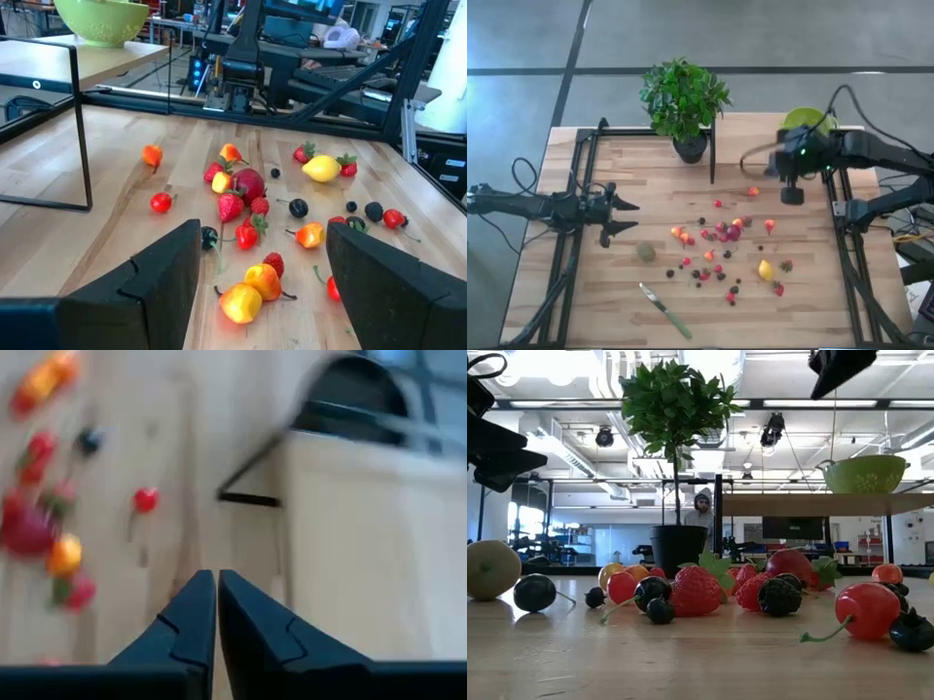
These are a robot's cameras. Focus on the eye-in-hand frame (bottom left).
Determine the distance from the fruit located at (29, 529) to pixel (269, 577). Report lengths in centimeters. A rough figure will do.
24 centimeters
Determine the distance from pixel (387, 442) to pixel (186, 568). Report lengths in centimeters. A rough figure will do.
24 centimeters
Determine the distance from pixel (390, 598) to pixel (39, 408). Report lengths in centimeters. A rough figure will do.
36 centimeters
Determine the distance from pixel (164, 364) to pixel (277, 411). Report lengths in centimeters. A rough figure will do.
15 centimeters
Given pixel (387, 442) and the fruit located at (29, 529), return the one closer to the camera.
the fruit located at (29, 529)
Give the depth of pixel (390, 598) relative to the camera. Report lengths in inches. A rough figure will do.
11 inches
